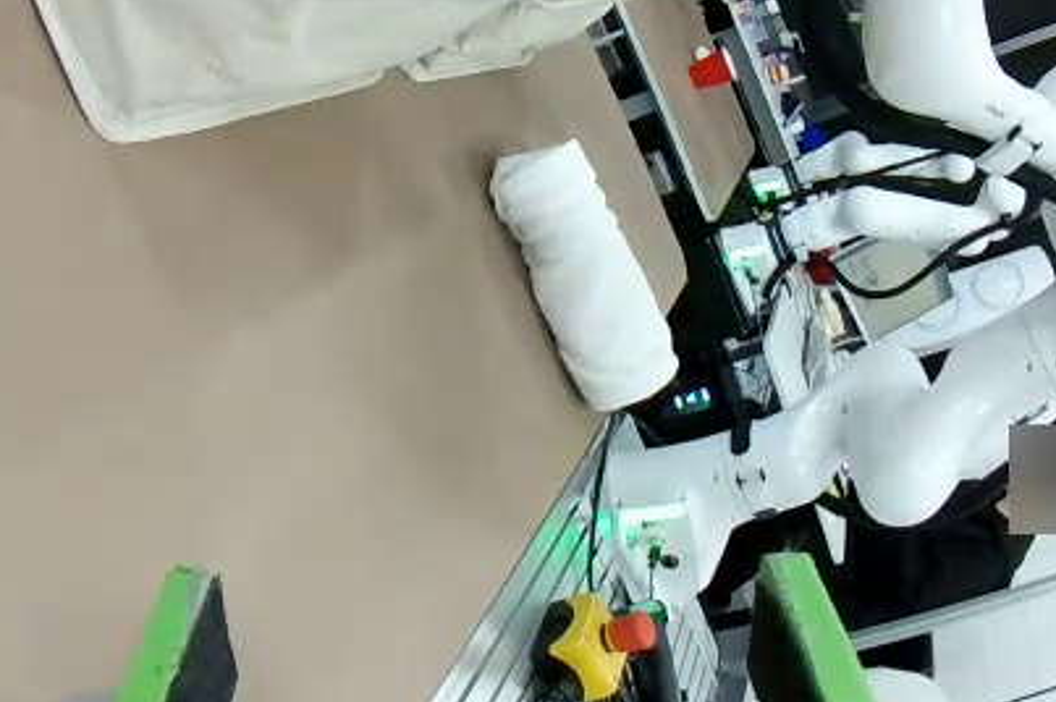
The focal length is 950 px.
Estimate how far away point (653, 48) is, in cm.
200.0
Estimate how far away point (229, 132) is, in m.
0.47
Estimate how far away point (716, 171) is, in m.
2.16
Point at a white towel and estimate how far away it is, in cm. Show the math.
Location: (593, 289)
Edges: (531, 153), (641, 400)
Size in pixels = √((641 - 531)² + (400 - 153)²) = 270 px
Physical size ≈ 20.7 cm
Distance from the camera = focal length × physical size / size in pixels = 950 × 20.7 / 270 = 72.8 cm
